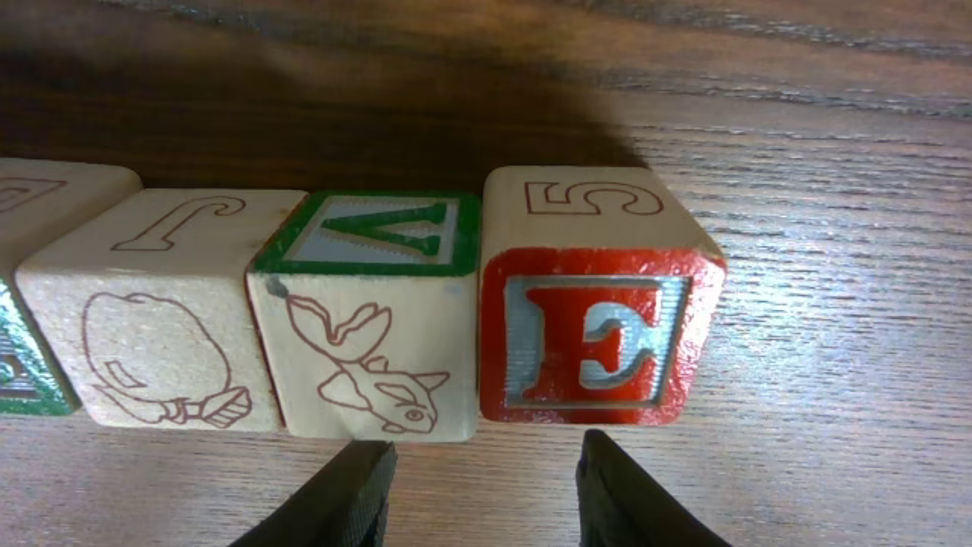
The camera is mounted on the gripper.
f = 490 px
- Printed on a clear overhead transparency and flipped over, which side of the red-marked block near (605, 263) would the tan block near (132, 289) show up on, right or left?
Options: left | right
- right
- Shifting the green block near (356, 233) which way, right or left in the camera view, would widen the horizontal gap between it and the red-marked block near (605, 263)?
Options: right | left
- left
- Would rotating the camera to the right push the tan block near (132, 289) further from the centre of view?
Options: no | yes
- yes
